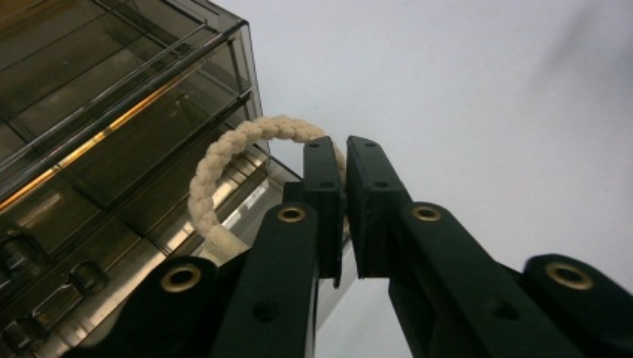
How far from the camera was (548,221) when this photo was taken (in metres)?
0.200

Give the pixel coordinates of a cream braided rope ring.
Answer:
[224, 149]

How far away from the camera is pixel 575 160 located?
222 mm

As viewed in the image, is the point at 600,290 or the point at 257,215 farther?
the point at 257,215

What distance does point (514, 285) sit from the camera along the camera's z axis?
55 millimetres

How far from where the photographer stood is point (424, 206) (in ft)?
0.256

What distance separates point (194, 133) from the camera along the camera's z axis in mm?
136

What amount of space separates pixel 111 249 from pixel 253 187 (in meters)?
0.085

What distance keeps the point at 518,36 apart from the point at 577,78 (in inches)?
2.34

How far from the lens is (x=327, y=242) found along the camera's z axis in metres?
0.085

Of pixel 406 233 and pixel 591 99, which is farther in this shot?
pixel 591 99

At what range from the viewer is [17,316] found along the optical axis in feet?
0.369

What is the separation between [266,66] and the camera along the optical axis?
258 mm

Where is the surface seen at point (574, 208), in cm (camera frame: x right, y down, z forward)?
(16.4, 1.8, 20.5)

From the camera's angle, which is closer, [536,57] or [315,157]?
[315,157]

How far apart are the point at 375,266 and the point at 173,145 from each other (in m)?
0.092

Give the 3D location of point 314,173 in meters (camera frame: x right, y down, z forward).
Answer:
(-0.001, -0.002, 0.091)

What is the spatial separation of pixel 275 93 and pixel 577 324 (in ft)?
0.737
